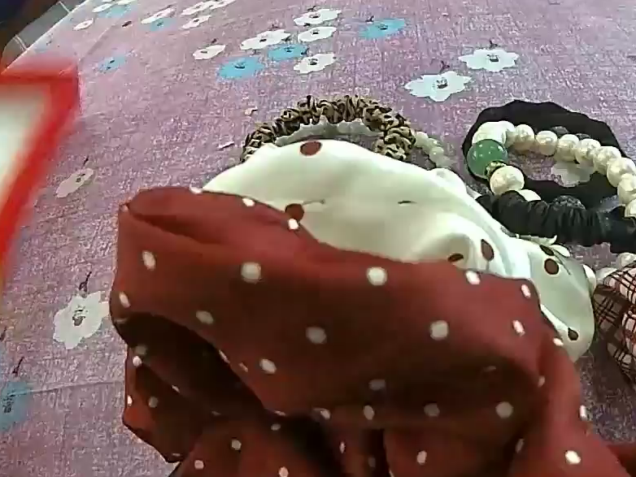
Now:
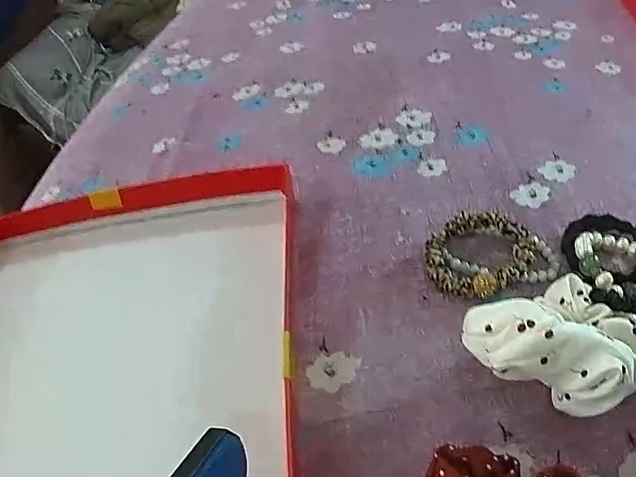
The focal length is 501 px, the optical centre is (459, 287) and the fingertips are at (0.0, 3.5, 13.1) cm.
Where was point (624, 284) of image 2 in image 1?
[553, 195]
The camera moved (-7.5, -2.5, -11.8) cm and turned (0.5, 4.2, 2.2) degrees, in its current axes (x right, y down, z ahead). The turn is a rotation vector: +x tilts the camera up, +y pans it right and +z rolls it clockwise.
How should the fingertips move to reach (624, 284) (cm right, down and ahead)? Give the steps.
Match in image 1: (553, 195)
Lens distortion: small
Corrected for the turn = (553, 195) rotated by (-0.5, -4.2, -2.2) degrees = (512, 198)
Disparity in x = 512 - 624 = -112 px
Pixels from centre = 512 - 459 = 53 px
Depth = (focal length × move right - pixels from centre × move ahead) / disparity = (501 × (-7.5) - 53 × (-11.8)) / (-112) = (-3757.5 - (-625.4)) / (-112) = -3132.1 / (-112) = 28.0 cm
Right of the camera ≈ 9.5 cm
Down from the camera ≈ -0.2 cm
From the fingertips = (right, down, depth) - fingertips = (9.5, -0.2, 28.0) - (0.0, 3.5, 13.1) = (9.5, -3.7, 14.9) cm
Between the fingers? no
